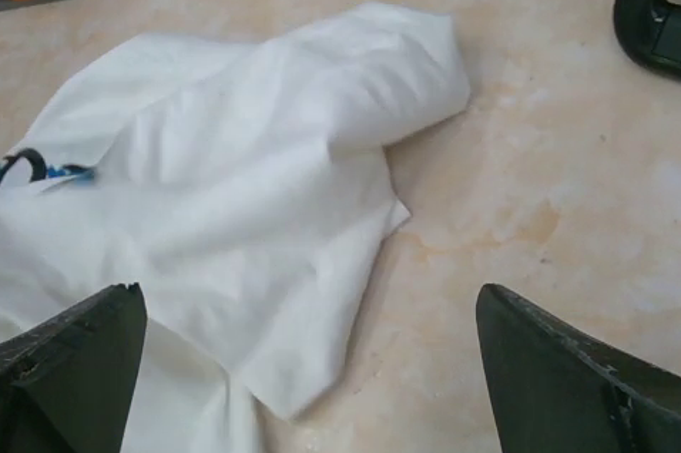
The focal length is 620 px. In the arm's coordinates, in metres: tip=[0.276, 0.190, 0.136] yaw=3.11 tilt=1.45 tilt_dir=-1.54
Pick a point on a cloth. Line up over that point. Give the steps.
Cloth: at (235, 210)
Going straight down, the gripper lands at: (453, 417)
Offset right in the image ≈ -0.068 m
Offset up in the image ≈ 0.081 m
Image right, in the arm's axes = (cos(yaw), sin(yaw)) = (cos(3.11), sin(3.11)) = (-1.000, 0.032)
Image up, in the arm's axes = (-sin(yaw), cos(yaw)) = (-0.032, -1.000)
Move = offset right · image right + offset up · image up = -0.068 · (-1.000, 0.032) + 0.081 · (-0.032, -1.000) = (0.065, -0.083) m
Goal = tip + move = (0.276, 0.190) + (0.065, -0.083) = (0.341, 0.107) m
Distance to move = √(0.065² + (-0.083)²) = 0.105 m
Lined up already (within 0.02 m)? 0.105 ≥ 0.02, so no
